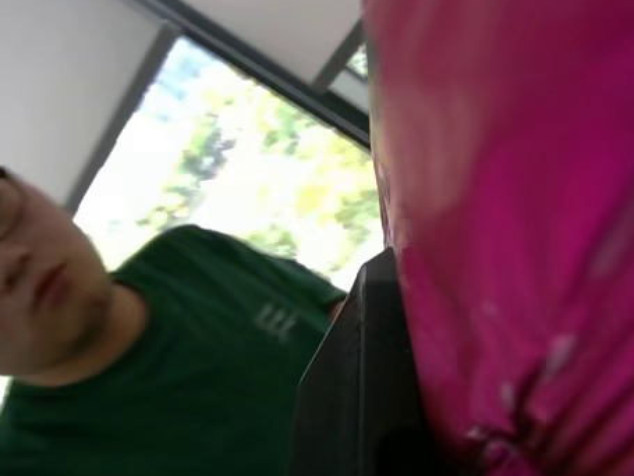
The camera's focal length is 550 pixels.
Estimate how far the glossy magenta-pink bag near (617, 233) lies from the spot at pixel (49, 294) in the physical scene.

Approx. 46.9 cm.

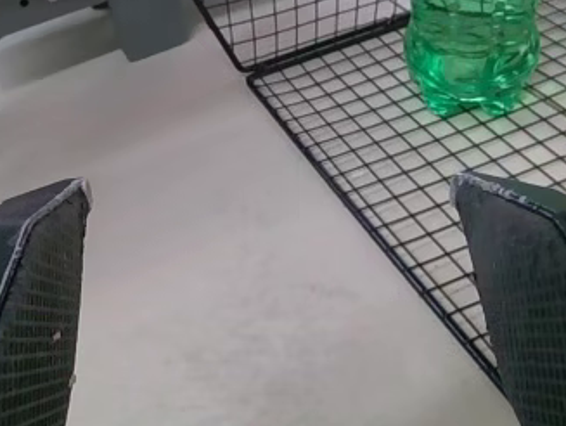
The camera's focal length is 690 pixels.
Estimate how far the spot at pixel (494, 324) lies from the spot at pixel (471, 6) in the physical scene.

Approx. 23.9 cm.

